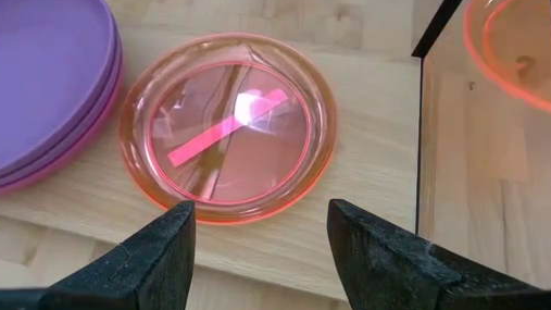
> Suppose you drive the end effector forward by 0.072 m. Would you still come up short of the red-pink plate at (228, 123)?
yes
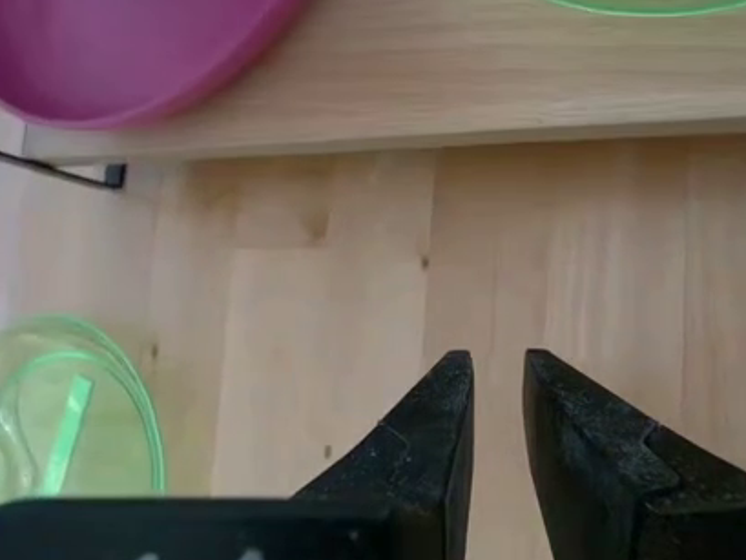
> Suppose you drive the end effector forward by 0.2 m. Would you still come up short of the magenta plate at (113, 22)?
no
